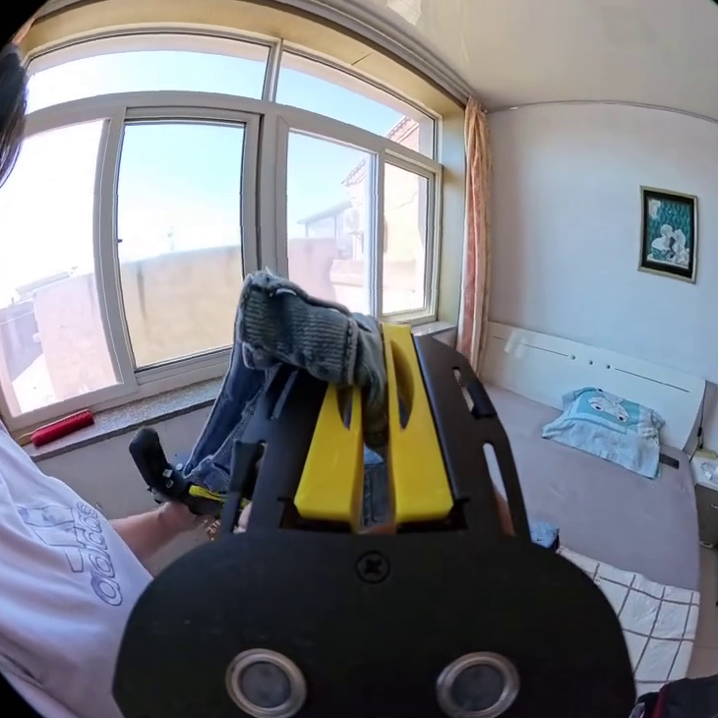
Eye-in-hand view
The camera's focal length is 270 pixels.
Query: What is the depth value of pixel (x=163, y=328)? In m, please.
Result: 1.25
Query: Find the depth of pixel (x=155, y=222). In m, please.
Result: 1.10
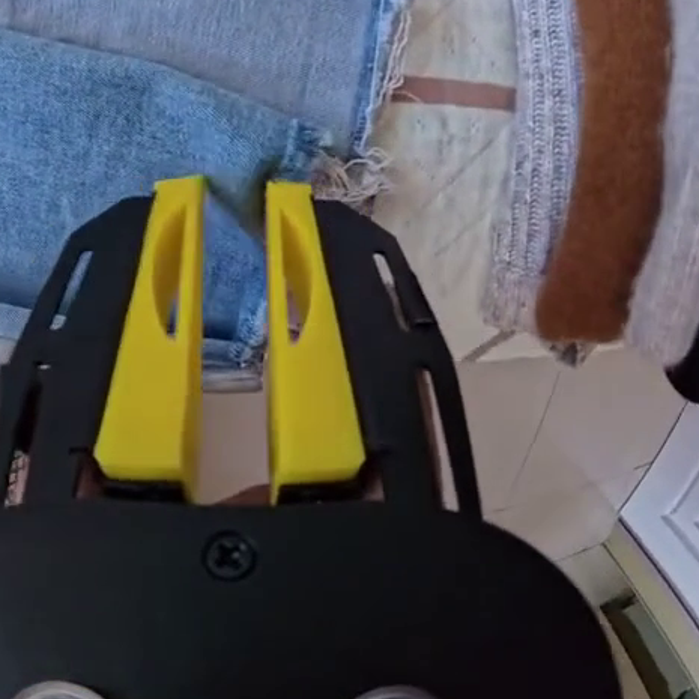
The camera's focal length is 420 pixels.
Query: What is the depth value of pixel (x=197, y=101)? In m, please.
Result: 0.14
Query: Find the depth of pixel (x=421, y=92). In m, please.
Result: 0.18
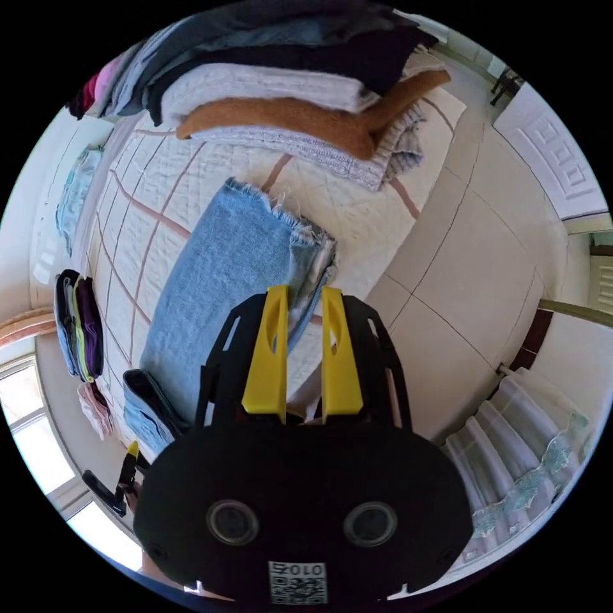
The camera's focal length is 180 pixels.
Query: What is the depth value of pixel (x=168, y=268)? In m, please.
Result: 0.24
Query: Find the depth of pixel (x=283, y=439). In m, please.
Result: 0.05
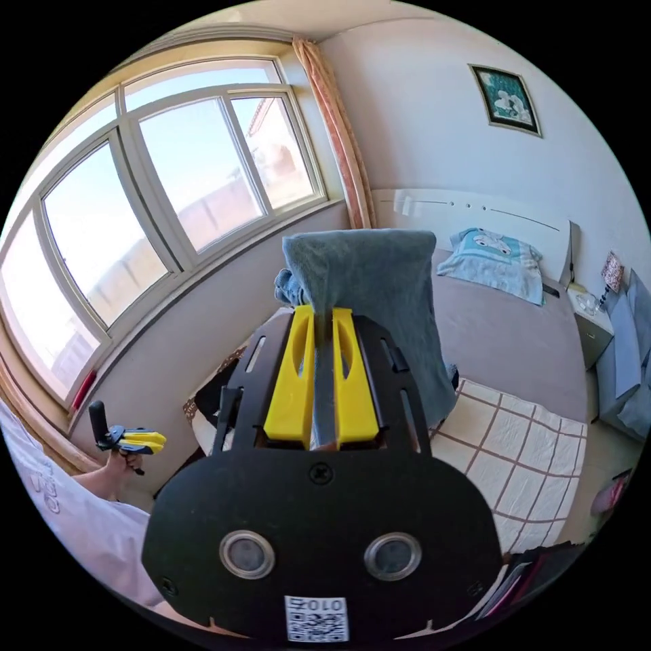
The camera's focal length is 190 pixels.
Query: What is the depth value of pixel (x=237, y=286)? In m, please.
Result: 1.12
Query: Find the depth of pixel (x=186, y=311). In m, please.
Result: 0.91
